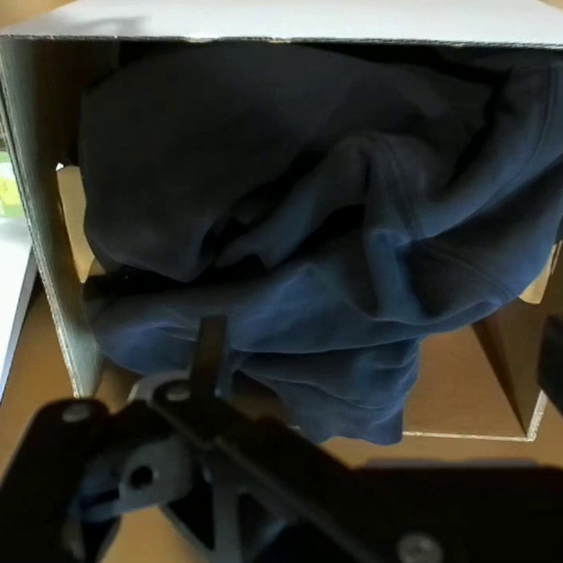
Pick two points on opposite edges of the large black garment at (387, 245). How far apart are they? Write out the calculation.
Physical span ~ 30.5 cm
Opposite edges: (88, 236), (550, 250)
Span in the image = sqrt((550 - 88)**2 + (250 - 236)**2) = 462 px
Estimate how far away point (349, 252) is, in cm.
33.1
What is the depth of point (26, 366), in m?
0.539
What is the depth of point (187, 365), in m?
0.461
